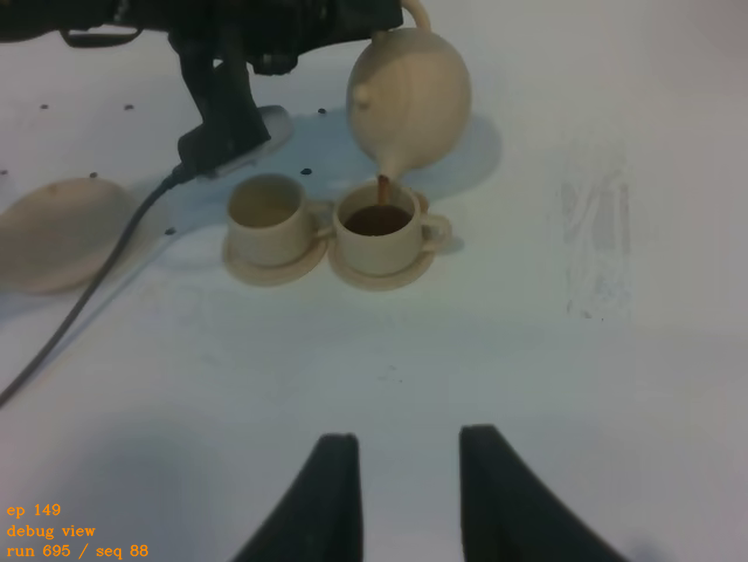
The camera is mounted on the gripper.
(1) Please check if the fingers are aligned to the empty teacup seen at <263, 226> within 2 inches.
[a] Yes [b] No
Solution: b
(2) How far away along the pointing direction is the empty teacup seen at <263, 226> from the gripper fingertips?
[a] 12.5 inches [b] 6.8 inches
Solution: a
